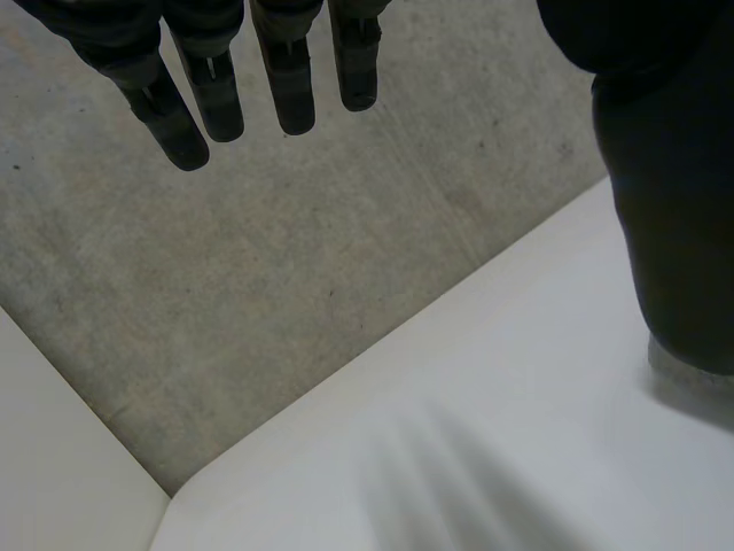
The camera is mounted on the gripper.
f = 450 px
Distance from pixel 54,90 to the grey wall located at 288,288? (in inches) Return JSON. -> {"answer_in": 15.3}
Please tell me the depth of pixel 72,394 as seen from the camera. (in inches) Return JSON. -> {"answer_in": 23.2}
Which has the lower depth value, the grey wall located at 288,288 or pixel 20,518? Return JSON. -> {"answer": "pixel 20,518"}
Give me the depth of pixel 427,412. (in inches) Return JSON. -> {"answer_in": 16.2}
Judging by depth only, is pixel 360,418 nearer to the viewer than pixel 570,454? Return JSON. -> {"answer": false}
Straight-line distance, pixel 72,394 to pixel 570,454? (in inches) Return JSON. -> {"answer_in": 23.8}
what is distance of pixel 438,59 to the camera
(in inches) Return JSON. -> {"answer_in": 25.3}
